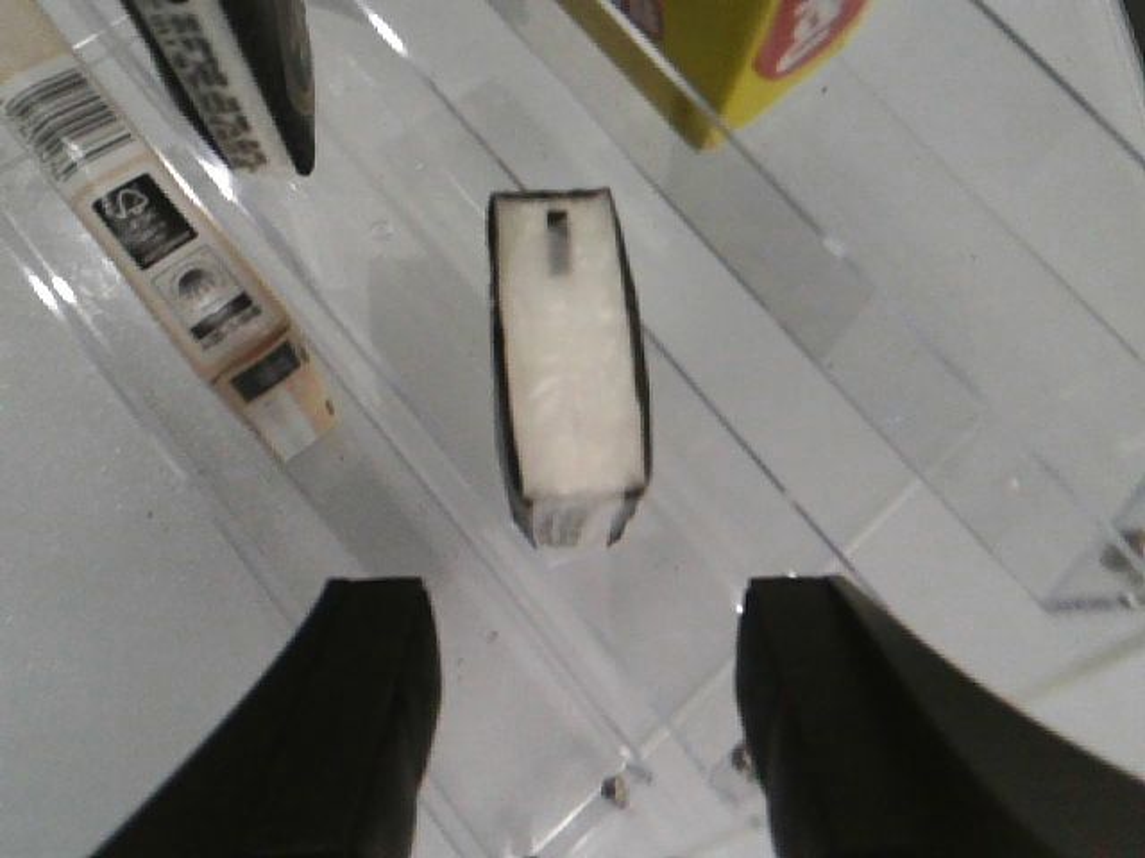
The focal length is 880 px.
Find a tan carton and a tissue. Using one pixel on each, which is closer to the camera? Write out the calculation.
Tan carton: at (170, 233), depth ≈ 21.3 cm
Tissue: at (569, 369), depth ≈ 15.1 cm
Comparison: 15.1 < 21.3
Answer: tissue
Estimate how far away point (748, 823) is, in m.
0.277
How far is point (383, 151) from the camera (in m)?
0.323
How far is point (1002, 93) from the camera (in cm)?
37.2
